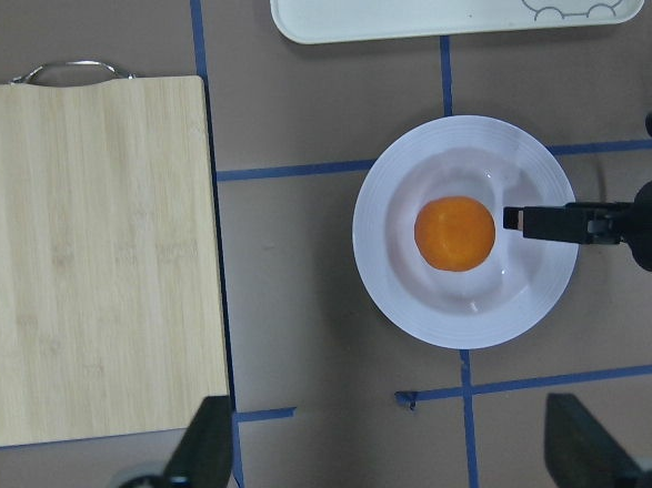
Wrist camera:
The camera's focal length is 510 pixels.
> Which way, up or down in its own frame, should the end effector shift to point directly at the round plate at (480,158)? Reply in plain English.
In the gripper's own frame, pointing straight at the round plate at (480,158) requires the gripper to move up.
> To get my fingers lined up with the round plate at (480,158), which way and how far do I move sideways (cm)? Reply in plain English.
Relative to the jaws, the side-to-side position of the round plate at (480,158) is 11.9 centimetres to the right.
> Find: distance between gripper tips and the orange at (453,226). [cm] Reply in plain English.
The orange at (453,226) lies roughly 31.1 centimetres from the fingertips.
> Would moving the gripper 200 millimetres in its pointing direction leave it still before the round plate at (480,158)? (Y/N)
Y
